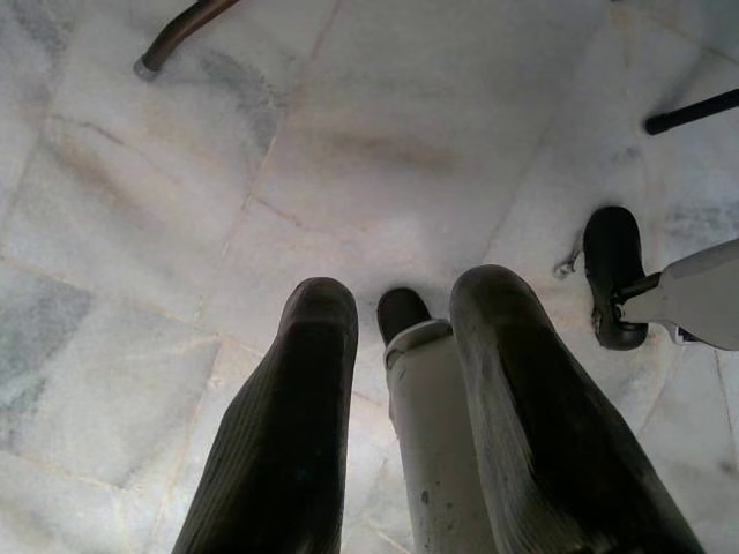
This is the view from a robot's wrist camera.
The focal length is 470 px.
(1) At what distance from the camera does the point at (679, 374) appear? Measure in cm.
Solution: 66.4 cm
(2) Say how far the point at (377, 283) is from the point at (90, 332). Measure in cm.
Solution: 39.4 cm
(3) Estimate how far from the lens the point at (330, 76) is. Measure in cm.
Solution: 61.3 cm
